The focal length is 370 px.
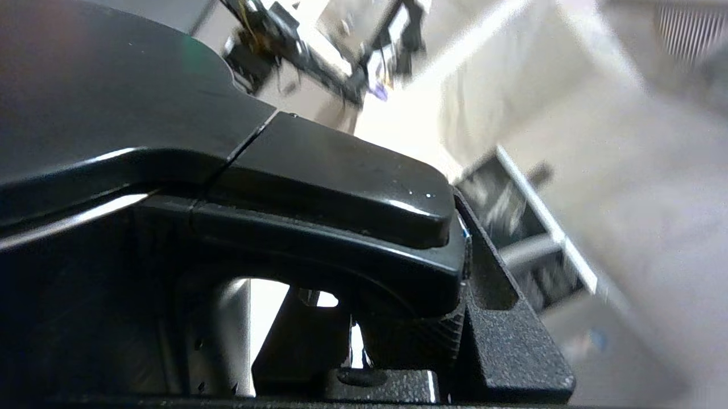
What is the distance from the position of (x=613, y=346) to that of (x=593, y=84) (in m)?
1.089

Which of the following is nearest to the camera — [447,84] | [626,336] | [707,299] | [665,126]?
[626,336]

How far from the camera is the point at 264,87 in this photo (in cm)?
116.3

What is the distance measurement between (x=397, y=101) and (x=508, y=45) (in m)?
0.467

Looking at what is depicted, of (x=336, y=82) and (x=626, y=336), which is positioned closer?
(x=626, y=336)

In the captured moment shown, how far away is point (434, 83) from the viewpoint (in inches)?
58.01

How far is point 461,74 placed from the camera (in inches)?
56.89

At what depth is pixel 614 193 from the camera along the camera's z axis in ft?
3.179

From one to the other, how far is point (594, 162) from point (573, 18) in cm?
58.8

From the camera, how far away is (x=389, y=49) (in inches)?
52.27

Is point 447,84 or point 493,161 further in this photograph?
point 447,84

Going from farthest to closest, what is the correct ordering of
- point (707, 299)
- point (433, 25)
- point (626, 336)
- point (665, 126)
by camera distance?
point (433, 25) → point (665, 126) → point (707, 299) → point (626, 336)

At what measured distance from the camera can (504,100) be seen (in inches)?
58.76

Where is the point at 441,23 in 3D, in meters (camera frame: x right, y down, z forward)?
(0.370, -0.919, 1.793)

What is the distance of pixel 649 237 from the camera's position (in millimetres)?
819

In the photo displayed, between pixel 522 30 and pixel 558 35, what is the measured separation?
135 mm

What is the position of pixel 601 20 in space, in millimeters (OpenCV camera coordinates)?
(754, -605, 1156)

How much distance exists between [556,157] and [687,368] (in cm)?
74.8

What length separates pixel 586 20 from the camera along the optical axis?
1.228m

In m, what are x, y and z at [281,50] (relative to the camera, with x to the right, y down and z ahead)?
(-0.254, -0.475, 1.089)

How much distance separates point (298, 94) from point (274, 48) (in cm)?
31.9

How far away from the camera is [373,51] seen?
4.190ft
